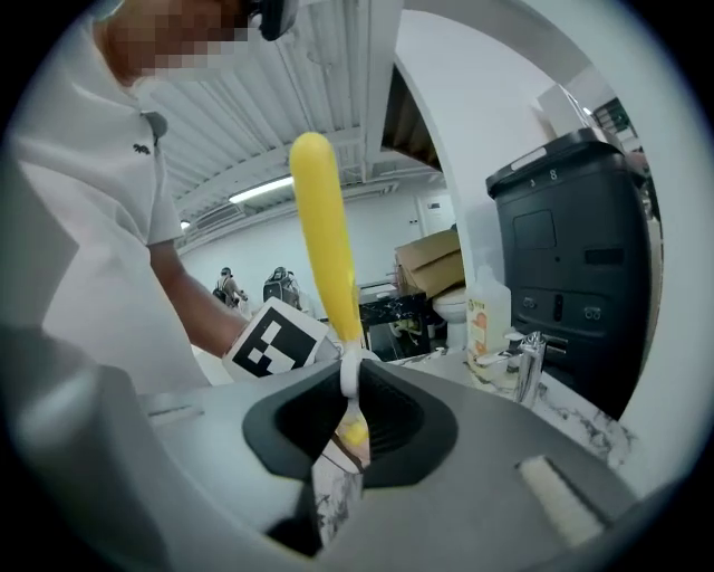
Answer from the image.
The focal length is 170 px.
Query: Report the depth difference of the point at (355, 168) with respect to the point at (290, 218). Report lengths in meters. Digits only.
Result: -0.65
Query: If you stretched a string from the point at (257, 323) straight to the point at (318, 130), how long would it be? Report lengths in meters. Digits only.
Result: 2.62
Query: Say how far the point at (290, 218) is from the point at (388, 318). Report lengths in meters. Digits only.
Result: 3.42
